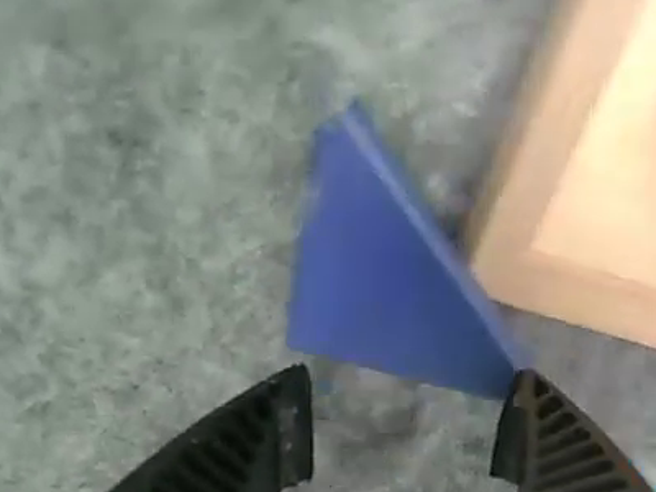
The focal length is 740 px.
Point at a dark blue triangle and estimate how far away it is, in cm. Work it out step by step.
Position in the image: (381, 284)
Endpoints: (287, 343), (447, 237)
Apparent size = sqrt((447 - 287)^2 + (343 - 237)^2) = 192 px
Actual size ≈ 3.7 cm
Distance = focal length * actual size / apparent size = 740 * 3.7 / 192 = 14.3 cm
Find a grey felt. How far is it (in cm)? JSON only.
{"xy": [28, 128], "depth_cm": 11.9}
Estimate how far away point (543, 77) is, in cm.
12.8
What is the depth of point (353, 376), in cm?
15.1
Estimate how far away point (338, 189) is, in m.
0.13
